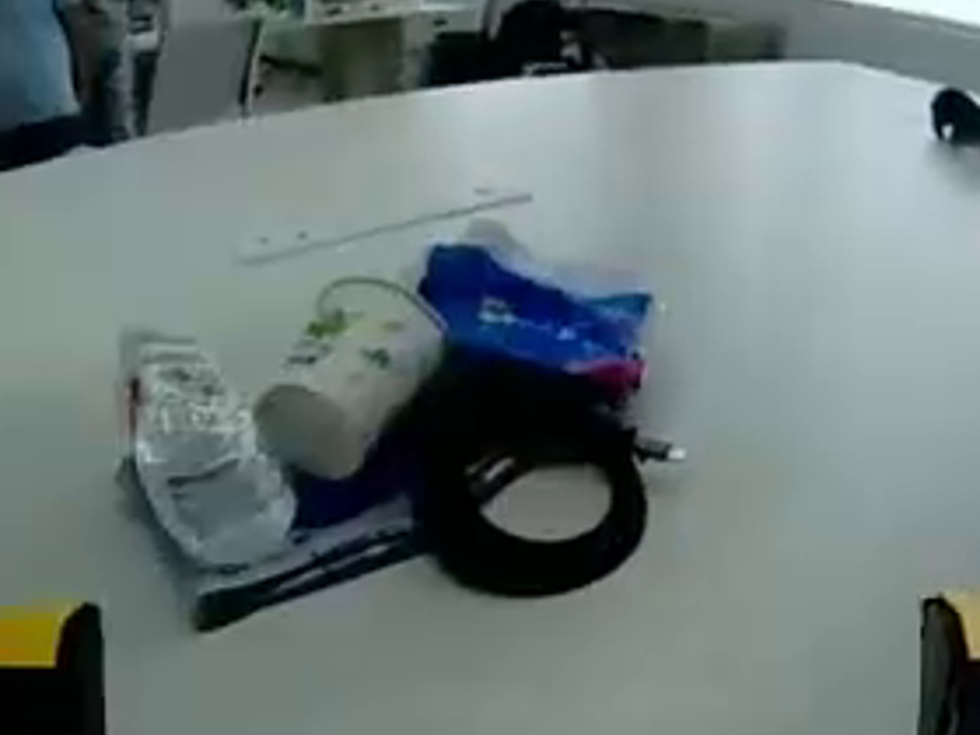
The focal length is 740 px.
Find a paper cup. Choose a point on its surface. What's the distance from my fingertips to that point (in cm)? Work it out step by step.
Where the fingertips would meet: at (471, 584), depth ~ 12.4 cm
Paper cup: at (372, 344), depth ~ 32.8 cm
Ahead = object depth - fingertip depth = 32.8 - 12.4 = 20.4 cm
Right of the fingertips ~ -4.8 cm
Down from the fingertips ~ -3.0 cm
Distance = sqrt(ahead**2 + right**2 + down**2) = sqrt(20.4**2 + (-4.8)**2 + (-3.0)**2) = 21.2 cm
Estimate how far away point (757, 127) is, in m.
1.045
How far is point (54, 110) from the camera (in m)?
2.093
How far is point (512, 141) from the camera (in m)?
0.940
